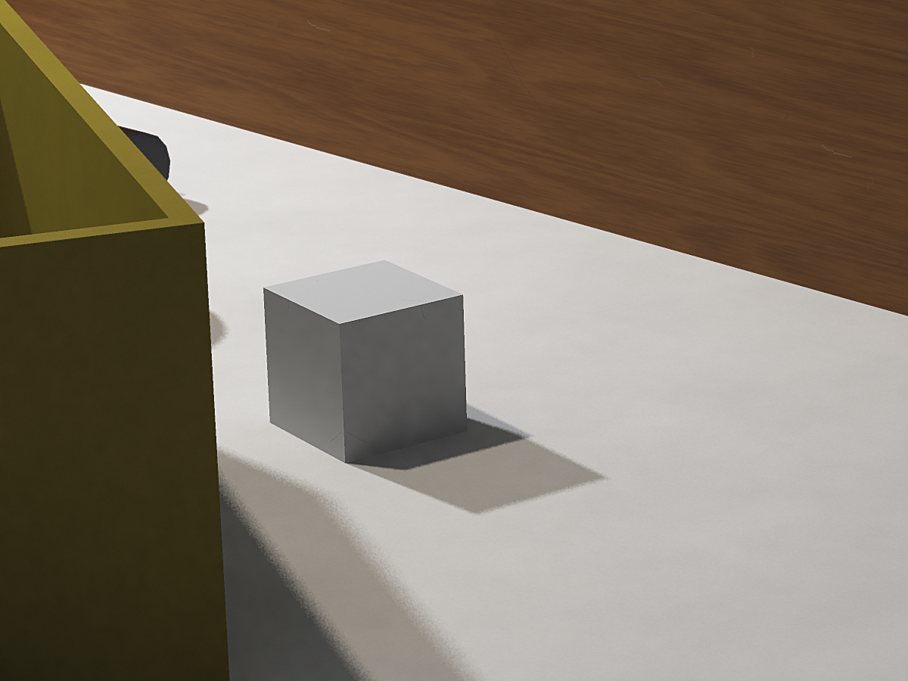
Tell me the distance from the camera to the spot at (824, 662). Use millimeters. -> about 834 mm
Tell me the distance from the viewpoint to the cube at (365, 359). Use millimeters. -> about 966 mm
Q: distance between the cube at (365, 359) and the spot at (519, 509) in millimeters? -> about 67 mm
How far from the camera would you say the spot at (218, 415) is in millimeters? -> about 1011 mm
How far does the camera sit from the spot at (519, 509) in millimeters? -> about 934 mm
